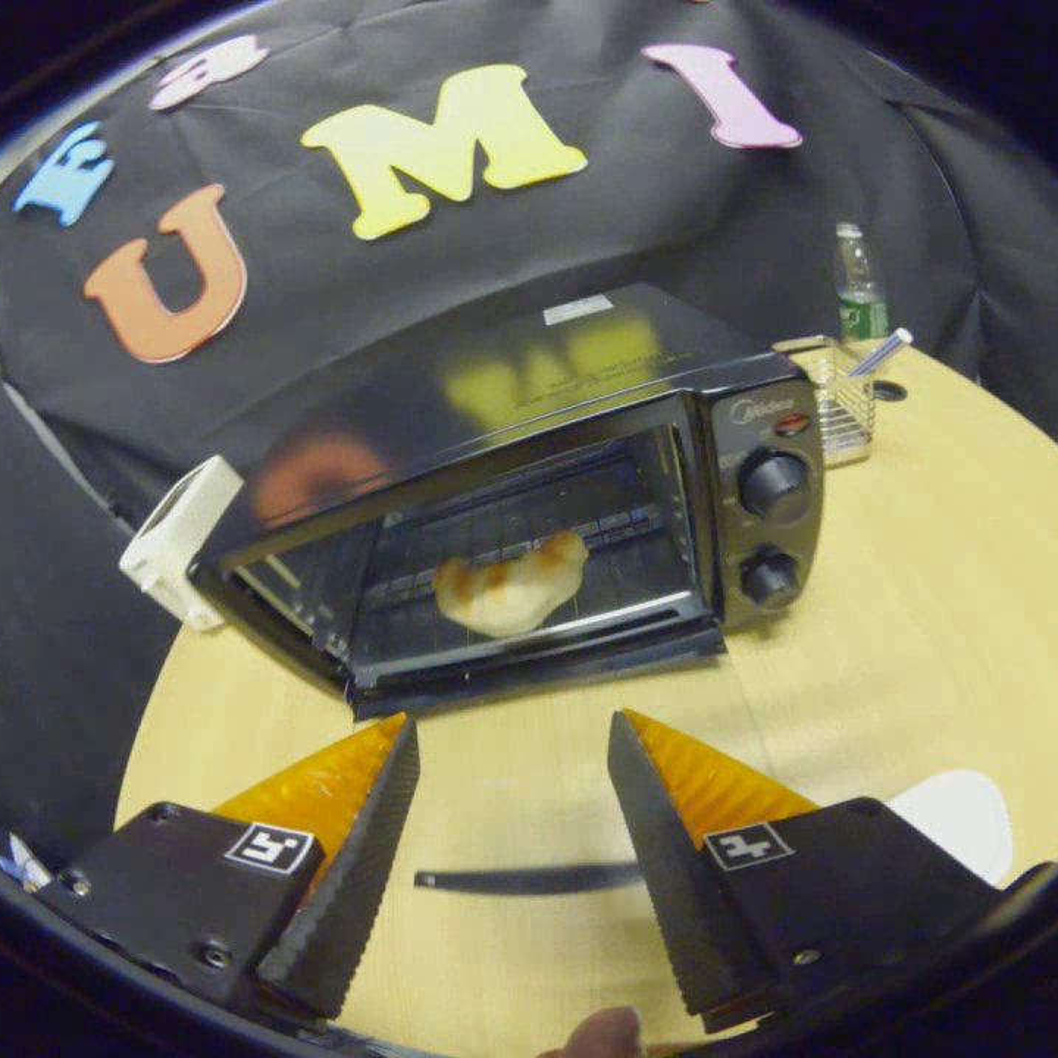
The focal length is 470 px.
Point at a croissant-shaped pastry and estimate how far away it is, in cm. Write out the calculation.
Position in the image: (507, 579)
Edge pixels: (438, 608), (583, 573)
Apparent size = √((583 − 438)² + (608 − 573)²) = 149 px
Actual size ≈ 10.4 cm
Depth = focal length × actual size ÷ apparent size = 470 × 10.4 ÷ 149 = 32.8 cm
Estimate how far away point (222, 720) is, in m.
0.42
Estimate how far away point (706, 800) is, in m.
0.08
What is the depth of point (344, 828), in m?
0.08
